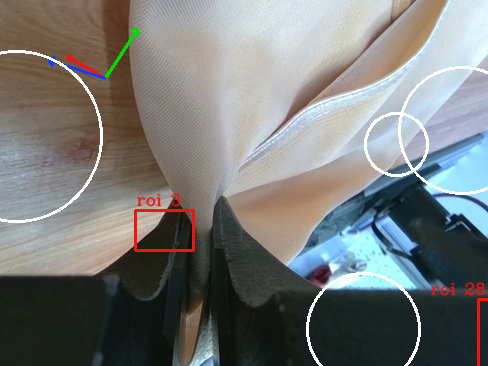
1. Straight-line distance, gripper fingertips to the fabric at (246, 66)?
approx. 0.058 m
